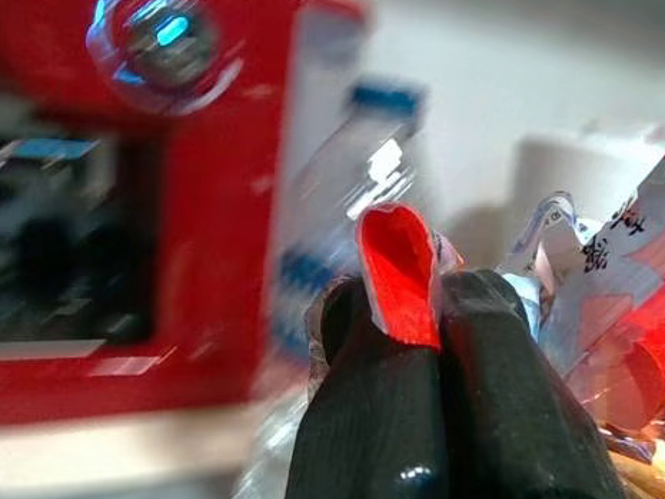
Which object, the snack bag at 635,302 or pixel 246,62, has more distance to the camera? Tell me briefly.
Farther: pixel 246,62
Can you estimate how far the red coffee machine at 162,157 is from the snack bag at 635,302? Measure in cm. Tell me briefly.
approx 31.3 centimetres
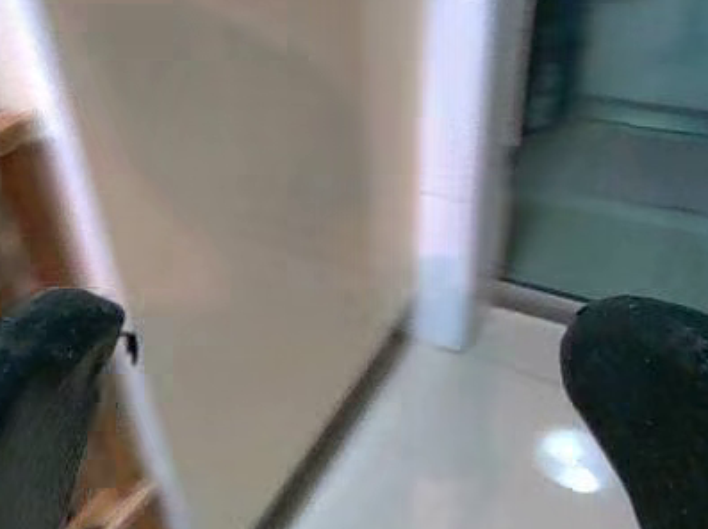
Which object, pixel 25,73 or pixel 462,161, has more distance to the camera? Tell me briefly.
Farther: pixel 462,161
Can you estimate how far pixel 348,483 is from pixel 462,161? Measure in cm. Tell me briefly.
approx 42.4 centimetres
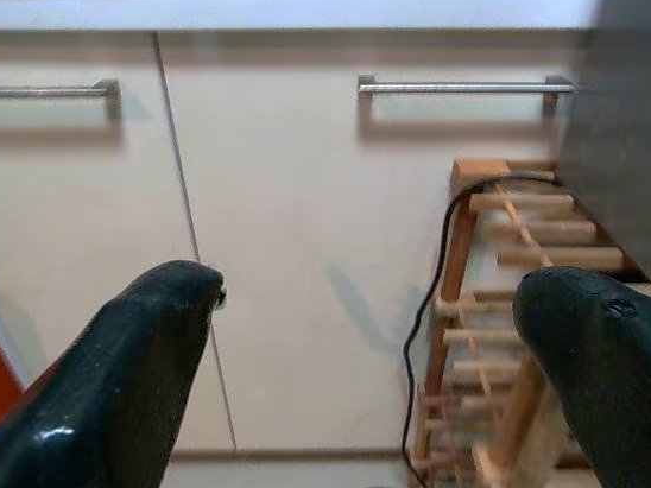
Which object, pixel 409,138 or pixel 105,365, has more distance to the camera? Tell me briefly.
Farther: pixel 409,138
Can you estimate how far pixel 105,365 is from pixel 411,327? Measure in cm. Tell me briefly.
approx 60.0 centimetres
